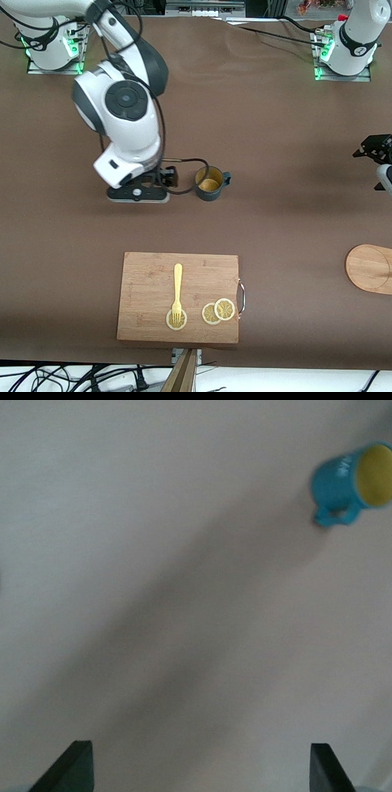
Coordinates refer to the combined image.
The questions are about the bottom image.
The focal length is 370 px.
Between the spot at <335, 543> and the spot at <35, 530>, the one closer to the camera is the spot at <35, 530>.
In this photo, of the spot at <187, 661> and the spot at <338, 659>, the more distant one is the spot at <338, 659>.
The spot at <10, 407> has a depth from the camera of 41 cm.
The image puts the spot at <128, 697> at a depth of 49 cm.
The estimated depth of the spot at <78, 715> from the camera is 47 cm.
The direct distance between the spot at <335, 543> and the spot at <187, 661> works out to 29 cm.
